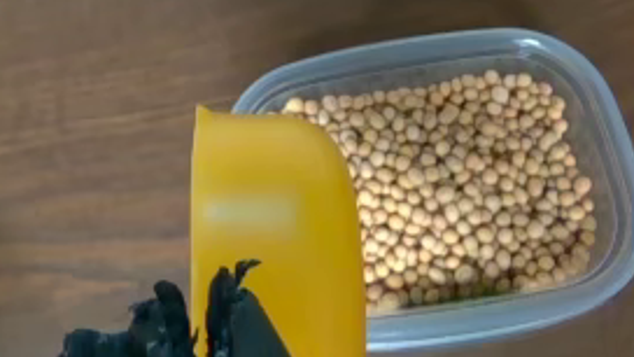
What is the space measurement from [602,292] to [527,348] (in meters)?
0.071

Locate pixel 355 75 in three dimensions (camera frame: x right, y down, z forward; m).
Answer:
(0.016, -0.045, 0.333)

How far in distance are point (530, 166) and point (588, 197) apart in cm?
2.4

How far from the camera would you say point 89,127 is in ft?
1.266

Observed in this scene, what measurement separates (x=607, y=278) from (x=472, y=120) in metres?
0.080

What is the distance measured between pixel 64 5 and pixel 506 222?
25.2 cm

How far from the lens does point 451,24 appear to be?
0.408 m

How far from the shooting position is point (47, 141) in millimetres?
383

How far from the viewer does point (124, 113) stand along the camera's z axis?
38.8cm

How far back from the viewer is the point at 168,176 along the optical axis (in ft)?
1.253

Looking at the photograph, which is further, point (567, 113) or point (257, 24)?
point (257, 24)

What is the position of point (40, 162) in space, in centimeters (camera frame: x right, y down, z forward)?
(-14.4, -0.8, 38.1)

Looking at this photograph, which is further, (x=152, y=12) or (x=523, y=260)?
(x=152, y=12)

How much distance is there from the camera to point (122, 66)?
1.292 feet

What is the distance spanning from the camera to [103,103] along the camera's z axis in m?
0.389

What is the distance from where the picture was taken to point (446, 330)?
0.311m

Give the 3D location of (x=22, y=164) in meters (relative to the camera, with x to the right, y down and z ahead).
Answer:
(-0.154, -0.006, 0.380)

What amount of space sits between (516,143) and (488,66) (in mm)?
35

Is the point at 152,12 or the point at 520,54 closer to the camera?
the point at 520,54

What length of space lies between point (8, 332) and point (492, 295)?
22.4 cm

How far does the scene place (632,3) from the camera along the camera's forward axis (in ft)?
1.356
